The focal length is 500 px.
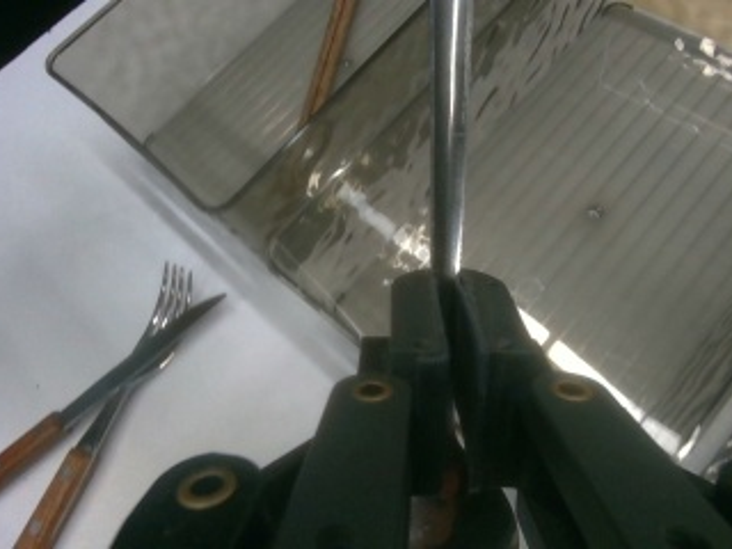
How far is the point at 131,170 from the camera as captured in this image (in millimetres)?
331

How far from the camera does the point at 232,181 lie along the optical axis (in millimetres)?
310

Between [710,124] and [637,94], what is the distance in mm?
41

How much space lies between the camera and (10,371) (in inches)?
11.65

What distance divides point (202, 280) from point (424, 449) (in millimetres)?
240

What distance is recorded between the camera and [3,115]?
1.238 ft

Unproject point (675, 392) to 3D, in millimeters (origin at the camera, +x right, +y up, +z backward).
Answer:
(138, -52, -211)

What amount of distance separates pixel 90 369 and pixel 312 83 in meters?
0.215

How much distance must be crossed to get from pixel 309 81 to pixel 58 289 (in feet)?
0.658

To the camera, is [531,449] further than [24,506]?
No

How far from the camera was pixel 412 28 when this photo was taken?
0.726 ft

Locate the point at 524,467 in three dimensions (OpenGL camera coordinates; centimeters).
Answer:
(2.3, -2.8, -7.1)

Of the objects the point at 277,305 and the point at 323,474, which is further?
the point at 277,305

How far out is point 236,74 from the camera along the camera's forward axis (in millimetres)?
341

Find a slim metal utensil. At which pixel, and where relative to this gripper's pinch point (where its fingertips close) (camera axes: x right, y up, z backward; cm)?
(447, 138), offset (-0.3, 3.0, 2.8)

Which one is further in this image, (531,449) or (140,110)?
(140,110)

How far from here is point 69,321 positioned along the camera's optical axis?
0.982 ft

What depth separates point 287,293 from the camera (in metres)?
0.274
